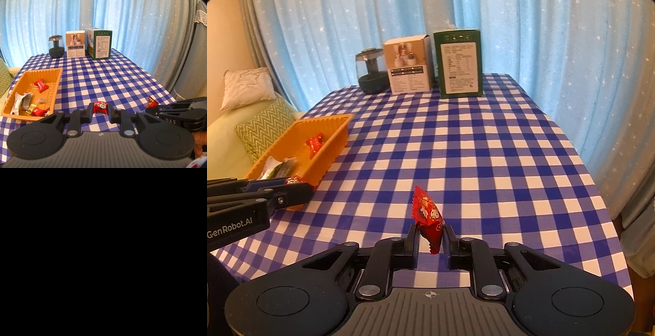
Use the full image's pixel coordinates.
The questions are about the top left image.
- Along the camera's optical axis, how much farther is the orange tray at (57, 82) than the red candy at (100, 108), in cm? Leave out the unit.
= 18.4
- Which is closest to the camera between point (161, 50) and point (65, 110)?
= point (65, 110)
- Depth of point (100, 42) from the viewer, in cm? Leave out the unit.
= 56.9
